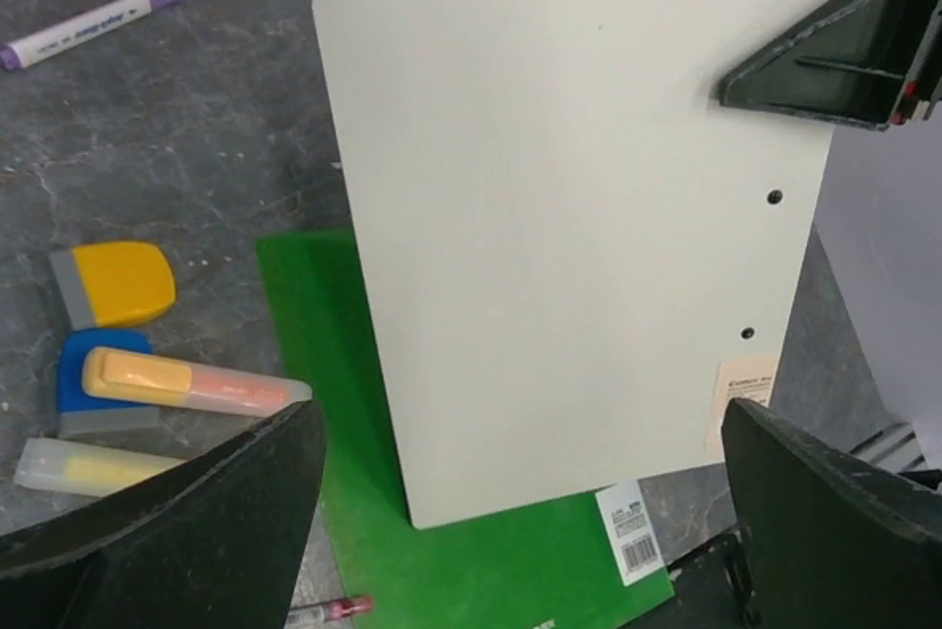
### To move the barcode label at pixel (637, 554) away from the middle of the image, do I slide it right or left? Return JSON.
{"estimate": "right"}

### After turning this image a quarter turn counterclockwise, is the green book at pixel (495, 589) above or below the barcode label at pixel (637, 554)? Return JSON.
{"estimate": "below"}

